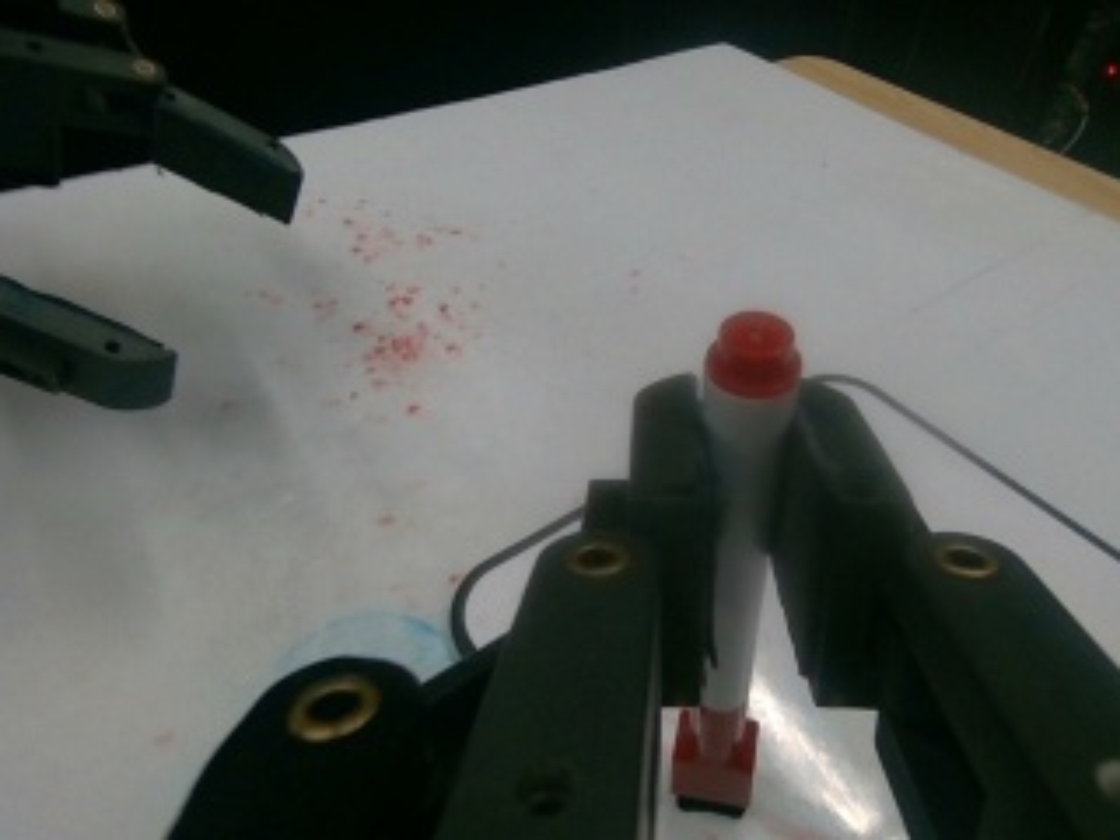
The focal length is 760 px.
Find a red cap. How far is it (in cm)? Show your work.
Location: (750, 358)
Endpoints: (754, 313), (754, 397)
Span in the image = 397 - 313 = 84 px
Real span ~ 1.0 cm
Distance from the camera = focal length * real span / span in the image = 760 * 1.0 / 84 = 9.0 cm
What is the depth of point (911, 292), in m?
0.31
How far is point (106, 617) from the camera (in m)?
0.18
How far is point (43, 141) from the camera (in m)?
0.20
